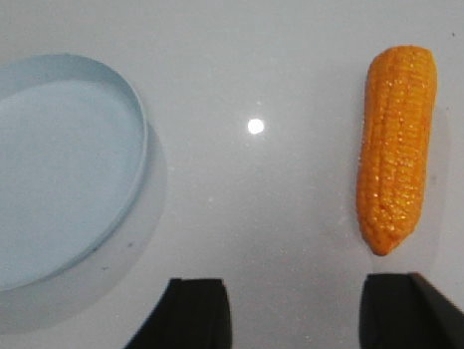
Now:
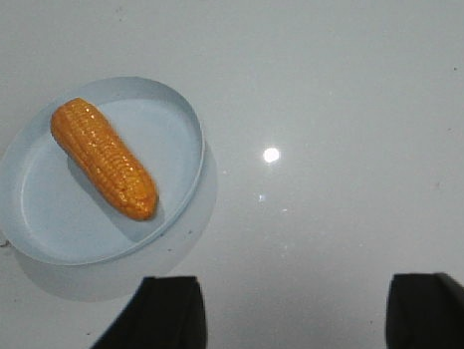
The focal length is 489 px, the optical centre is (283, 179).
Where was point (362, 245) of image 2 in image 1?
[340, 257]
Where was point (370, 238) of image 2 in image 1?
[349, 248]
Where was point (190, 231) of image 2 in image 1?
[131, 243]
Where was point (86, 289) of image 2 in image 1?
[5, 319]
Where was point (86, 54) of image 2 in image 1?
[11, 28]
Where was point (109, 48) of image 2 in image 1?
[38, 20]
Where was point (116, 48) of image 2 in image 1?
[47, 19]
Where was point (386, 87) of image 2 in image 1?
[368, 58]
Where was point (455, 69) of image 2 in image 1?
[450, 34]
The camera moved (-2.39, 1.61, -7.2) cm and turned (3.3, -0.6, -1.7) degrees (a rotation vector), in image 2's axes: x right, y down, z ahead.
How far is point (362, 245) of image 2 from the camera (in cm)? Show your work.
Match in image 1: (340, 257)
Lens distortion: small
Without the rotation = (340, 257) rotated by (-3.3, 0.6, 1.7) degrees = (343, 288)
Disparity in y = 288 - 245 = 43 px
Pixels from centre = 288 - 179 = 109 px
Depth = (focal length * move down - pixels from centre * move ahead) / disparity = (489 * 1.61 - 109 * (-7.2)) / 43 = (787.29 - (-784.8)) / 43 = 1572.09 / 43 = 36.6 cm
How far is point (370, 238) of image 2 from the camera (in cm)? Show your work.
Match in image 1: (349, 248)
Lens distortion: small
Without the rotation = (349, 248) rotated by (-3.3, 0.6, 1.7) degrees = (352, 279)
Disparity in y = 279 - 238 = 41 px
Pixels from centre = 279 - 179 = 100 px
Depth = (focal length * move down - pixels from centre * move ahead) / disparity = (489 * 1.61 - 100 * (-7.2)) / 41 = (787.29 - (-720)) / 41 = 1507.29 / 41 = 36.8 cm
